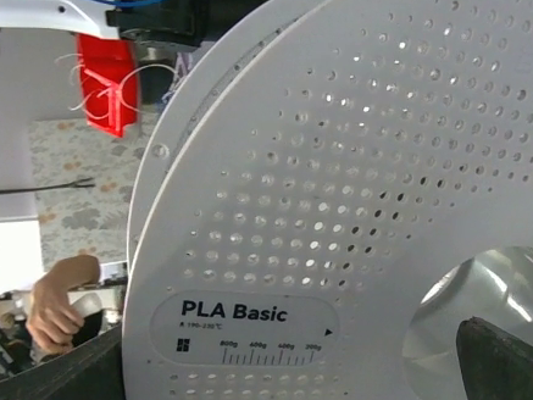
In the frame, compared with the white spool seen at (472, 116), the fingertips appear lower.
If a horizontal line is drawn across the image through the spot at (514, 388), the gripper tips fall above it.
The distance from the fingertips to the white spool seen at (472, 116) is 3 in.
